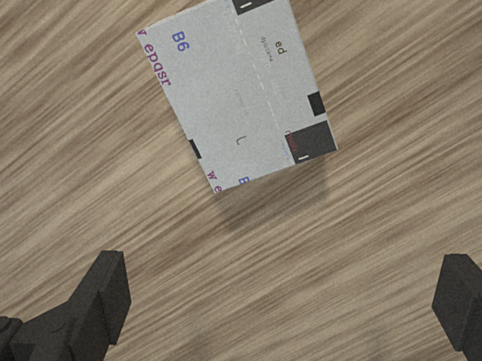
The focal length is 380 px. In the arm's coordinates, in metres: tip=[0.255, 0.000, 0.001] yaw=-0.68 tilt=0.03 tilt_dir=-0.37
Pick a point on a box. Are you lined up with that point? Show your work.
Box: at (241, 83)
Where the gripper would land: (263, 157)
Offset right in the image ≈ -0.013 m
Offset up in the image ≈ 0.055 m
Image right, in the arm's axes = (cos(yaw), sin(yaw)) = (cos(-0.68), sin(-0.68)) = (0.778, -0.629)
Image up, in the arm's axes = (-sin(yaw), cos(yaw)) = (0.629, 0.778)
Move = offset right × image right + offset up × image up = -0.013 × (0.778, -0.629) + 0.055 × (0.629, 0.778) = (0.024, 0.051) m
New position = tip + move = (0.255, 0.000) + (0.024, 0.051) = (0.279, 0.051) m
Length of the move = √(0.024² + 0.051²) = 0.056 m
Lined up (within 0.02 m)? 0.056 ≥ 0.02, so no
